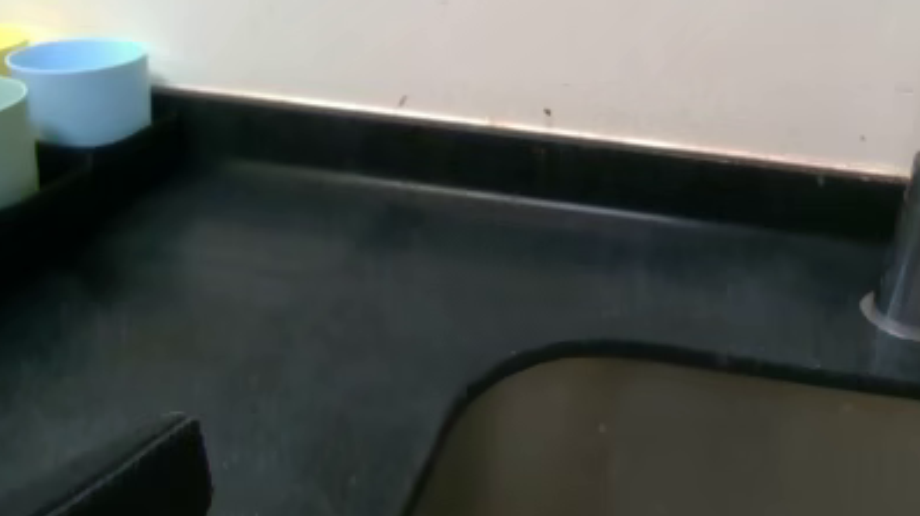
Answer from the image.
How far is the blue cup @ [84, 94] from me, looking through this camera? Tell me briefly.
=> 44.2 cm, roughly.
